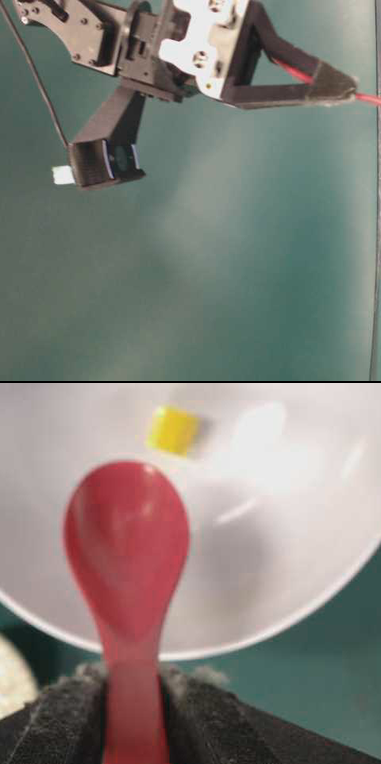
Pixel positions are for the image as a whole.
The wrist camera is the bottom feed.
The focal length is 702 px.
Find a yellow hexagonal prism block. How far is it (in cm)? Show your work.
Pixel: (173, 428)
Opposite edges: (152, 424), (196, 436)
Span in the image = √((196 − 152)² + (436 − 424)²) = 46 px
Physical span ≈ 1.7 cm
Depth = focal length × physical span / span in the image = 702 × 1.7 / 46 = 25.9 cm
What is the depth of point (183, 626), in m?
0.234
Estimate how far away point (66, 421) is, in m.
0.264
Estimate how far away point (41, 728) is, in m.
0.108
